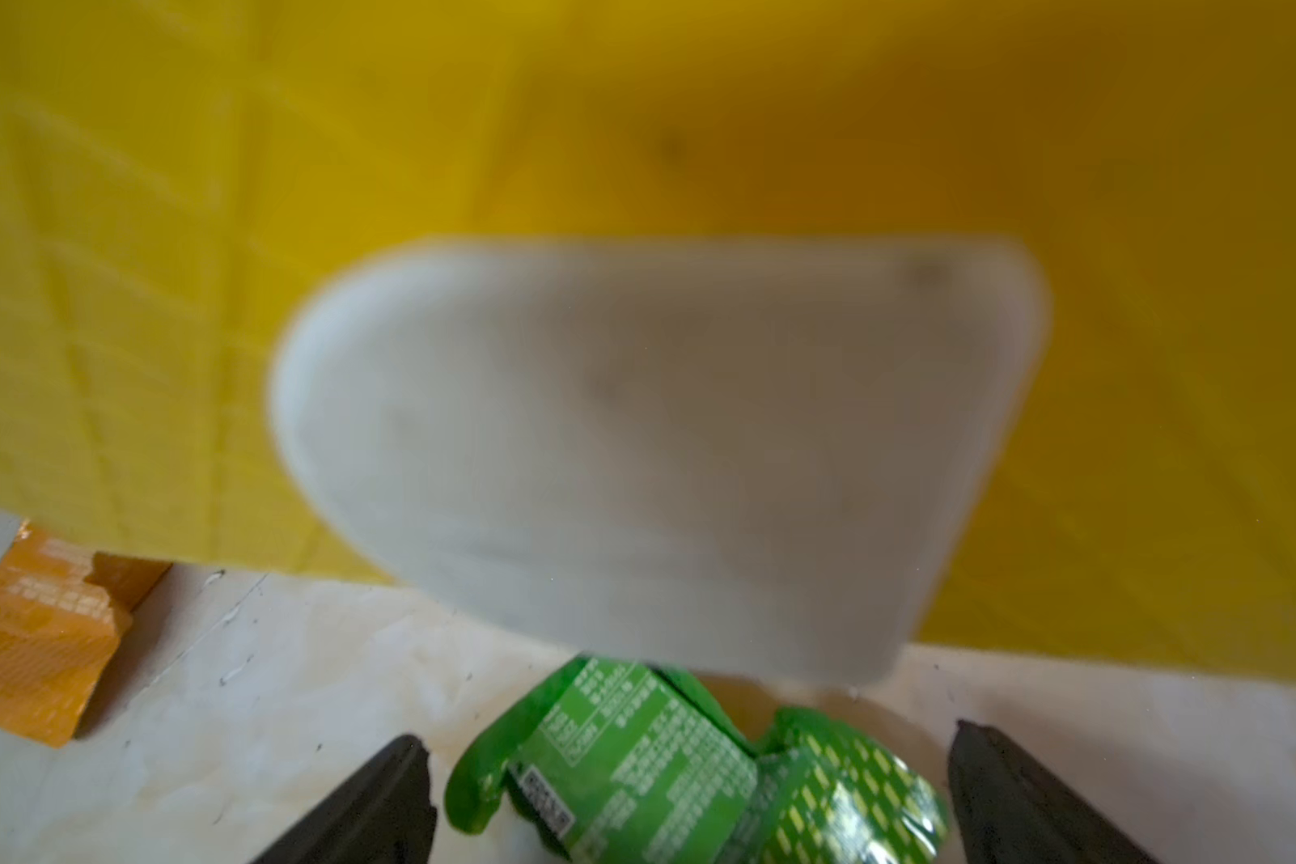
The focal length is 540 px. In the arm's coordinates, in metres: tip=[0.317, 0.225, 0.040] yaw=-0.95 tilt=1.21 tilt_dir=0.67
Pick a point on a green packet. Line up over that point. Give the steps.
Green packet: at (742, 848)
Where the gripper would land: (704, 779)
Error right in the image ≈ 0.006 m
Error up in the image ≈ -0.010 m
Image right, in the arm's axes = (cos(yaw), sin(yaw)) = (cos(-0.95), sin(-0.95)) = (0.582, -0.813)
Image up, in the arm's axes = (-sin(yaw), cos(yaw)) = (0.813, 0.582)
Move = error right × image right + error up × image up = 0.006 × (0.582, -0.813) + (-0.010) × (0.813, 0.582) = (-0.005, -0.011) m
Target = tip + move = (0.317, 0.225) + (-0.005, -0.011) = (0.312, 0.214) m
Distance to move = √((-0.005)² + (-0.011)²) = 0.012 m
Lined up before moving (within 0.02 m)? 0.012 < 0.02, so yes
